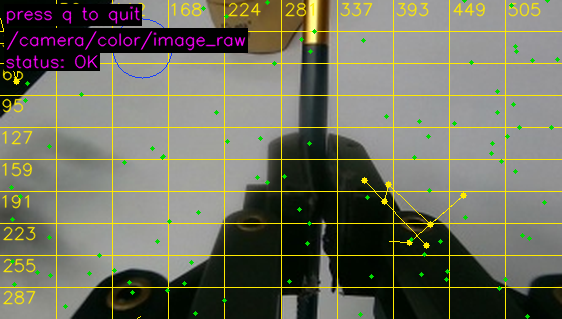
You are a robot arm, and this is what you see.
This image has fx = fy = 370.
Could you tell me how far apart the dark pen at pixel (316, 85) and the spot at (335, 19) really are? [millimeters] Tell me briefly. Straight line: 266 millimeters.
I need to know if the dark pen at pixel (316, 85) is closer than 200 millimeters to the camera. Yes.
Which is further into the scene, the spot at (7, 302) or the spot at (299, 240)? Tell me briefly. I think the spot at (7, 302).
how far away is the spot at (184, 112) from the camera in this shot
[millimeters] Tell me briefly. 335 millimeters, roughly.
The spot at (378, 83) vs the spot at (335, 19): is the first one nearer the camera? Yes.
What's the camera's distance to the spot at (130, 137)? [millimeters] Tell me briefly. 345 millimeters, roughly.
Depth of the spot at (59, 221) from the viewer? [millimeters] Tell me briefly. Approximately 317 millimeters.
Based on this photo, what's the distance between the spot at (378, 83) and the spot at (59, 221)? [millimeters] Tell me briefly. That's roughly 291 millimeters.
